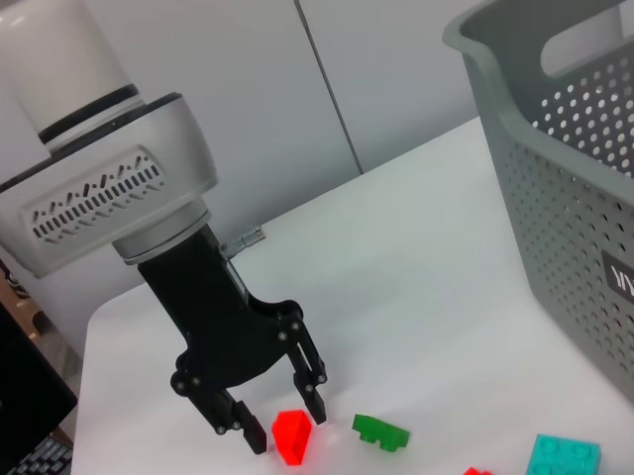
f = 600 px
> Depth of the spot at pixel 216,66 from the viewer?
Its depth is about 60.3 centimetres.
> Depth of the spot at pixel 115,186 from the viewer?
Its depth is about 26.9 centimetres.
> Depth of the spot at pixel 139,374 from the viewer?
Its depth is about 52.9 centimetres.
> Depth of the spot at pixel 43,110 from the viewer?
Its depth is about 27.1 centimetres.
